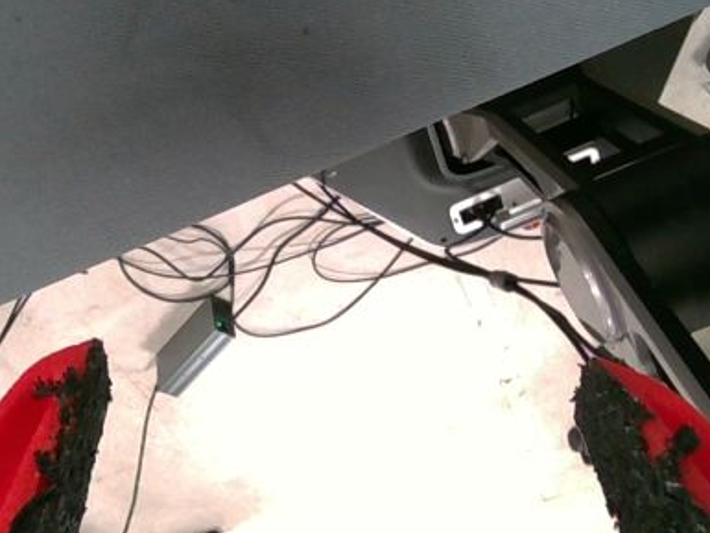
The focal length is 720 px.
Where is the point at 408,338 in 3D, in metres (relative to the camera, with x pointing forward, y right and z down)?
(1.586, 0.111, 0.152)

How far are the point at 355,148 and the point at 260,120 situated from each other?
0.029 meters

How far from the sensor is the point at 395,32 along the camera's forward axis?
182 millimetres

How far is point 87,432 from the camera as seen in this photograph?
8.8 cm

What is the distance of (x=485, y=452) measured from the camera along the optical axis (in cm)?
193.5

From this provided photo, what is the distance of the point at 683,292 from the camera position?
18.87 inches

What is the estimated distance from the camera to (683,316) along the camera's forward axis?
48.9 centimetres

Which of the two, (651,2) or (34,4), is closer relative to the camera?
(34,4)

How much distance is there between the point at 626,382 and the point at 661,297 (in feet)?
1.275

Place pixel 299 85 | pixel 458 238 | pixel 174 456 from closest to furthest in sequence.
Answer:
pixel 299 85
pixel 458 238
pixel 174 456

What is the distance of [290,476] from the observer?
181.9cm

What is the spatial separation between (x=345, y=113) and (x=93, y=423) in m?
0.125

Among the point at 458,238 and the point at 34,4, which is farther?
the point at 458,238

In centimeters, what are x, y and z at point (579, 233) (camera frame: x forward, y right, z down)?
(49.7, 14.9, -2.3)

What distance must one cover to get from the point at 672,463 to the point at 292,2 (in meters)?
0.132

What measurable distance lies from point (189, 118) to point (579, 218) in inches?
14.52

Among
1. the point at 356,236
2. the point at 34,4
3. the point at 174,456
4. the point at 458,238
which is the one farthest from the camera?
the point at 174,456

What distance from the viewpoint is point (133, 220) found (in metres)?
0.200

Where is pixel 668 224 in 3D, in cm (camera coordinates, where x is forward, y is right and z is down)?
(47.9, 19.9, -2.8)

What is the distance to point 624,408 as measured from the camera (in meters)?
0.091

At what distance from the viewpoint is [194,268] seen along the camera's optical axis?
1338 mm

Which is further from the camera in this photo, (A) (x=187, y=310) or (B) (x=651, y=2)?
(A) (x=187, y=310)

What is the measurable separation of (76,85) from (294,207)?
113.1cm
